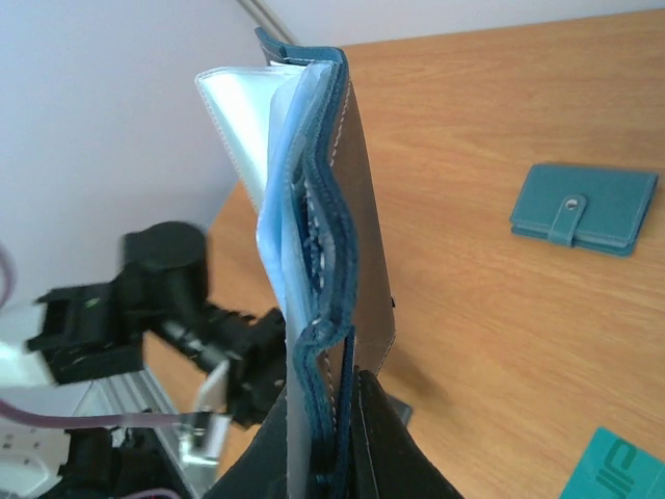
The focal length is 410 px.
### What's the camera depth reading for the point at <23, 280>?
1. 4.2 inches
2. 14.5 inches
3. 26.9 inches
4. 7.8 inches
3.

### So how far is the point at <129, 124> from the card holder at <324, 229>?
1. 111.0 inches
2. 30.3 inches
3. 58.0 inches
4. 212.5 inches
2.

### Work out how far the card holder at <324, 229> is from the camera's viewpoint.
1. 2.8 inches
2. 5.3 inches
1.

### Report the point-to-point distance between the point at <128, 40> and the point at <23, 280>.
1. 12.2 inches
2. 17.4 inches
2.

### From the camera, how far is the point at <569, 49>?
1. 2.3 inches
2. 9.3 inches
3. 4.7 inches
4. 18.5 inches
4.

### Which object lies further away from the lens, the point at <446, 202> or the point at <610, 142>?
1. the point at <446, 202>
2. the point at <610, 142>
1.

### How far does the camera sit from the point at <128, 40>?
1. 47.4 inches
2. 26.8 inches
2.

